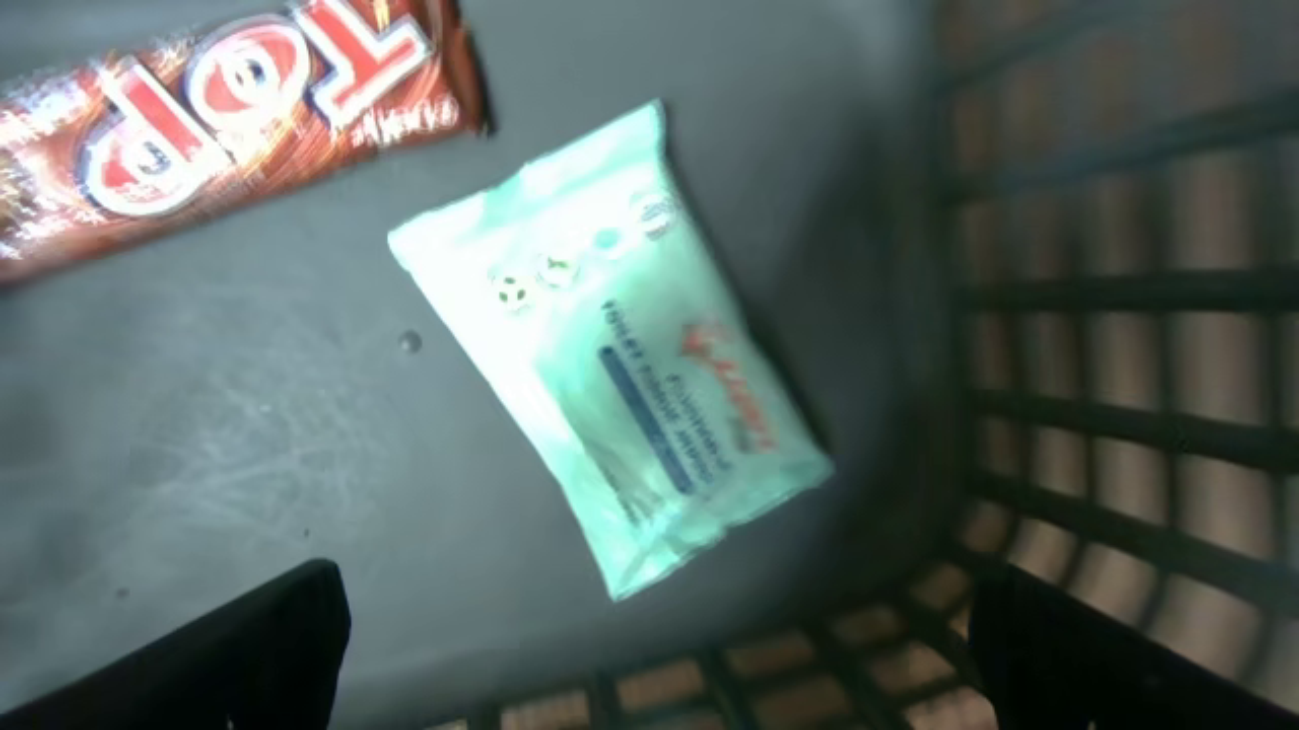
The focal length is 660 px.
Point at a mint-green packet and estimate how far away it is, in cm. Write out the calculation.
Pixel: (561, 266)
Edges: (522, 169), (705, 546)
Apparent span = √((705 - 522)² + (546 - 169)²) = 419 px
Actual span ≈ 12.5 cm
Distance = focal length · actual span / apparent span = 660 · 12.5 / 419 = 19.7 cm
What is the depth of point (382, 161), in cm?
19.2
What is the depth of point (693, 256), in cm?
19.3
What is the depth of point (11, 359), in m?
0.18
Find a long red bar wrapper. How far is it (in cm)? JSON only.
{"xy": [199, 122], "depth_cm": 16.6}
